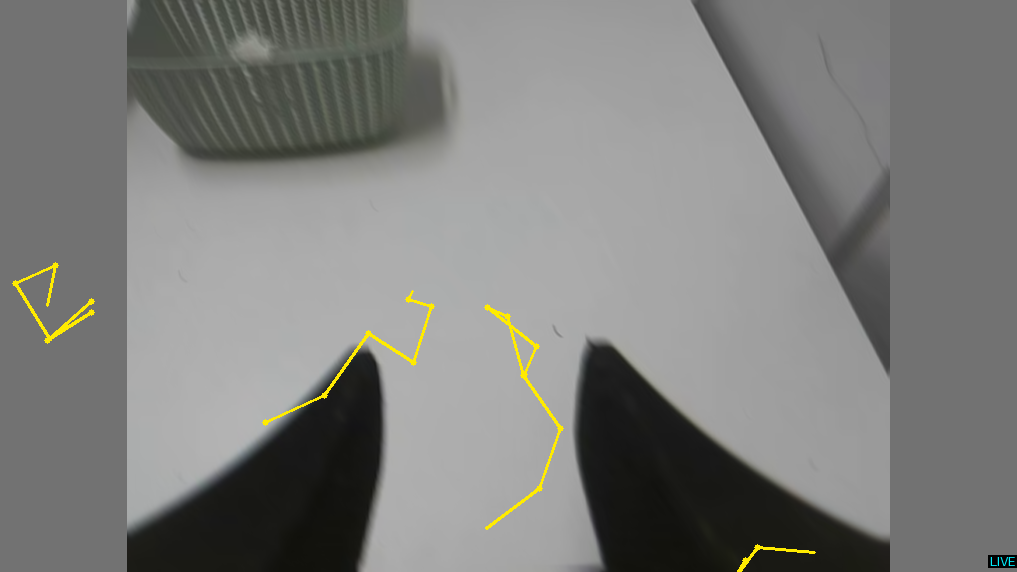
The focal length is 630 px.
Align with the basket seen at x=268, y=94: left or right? left
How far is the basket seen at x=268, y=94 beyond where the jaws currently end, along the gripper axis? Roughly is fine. 342 mm
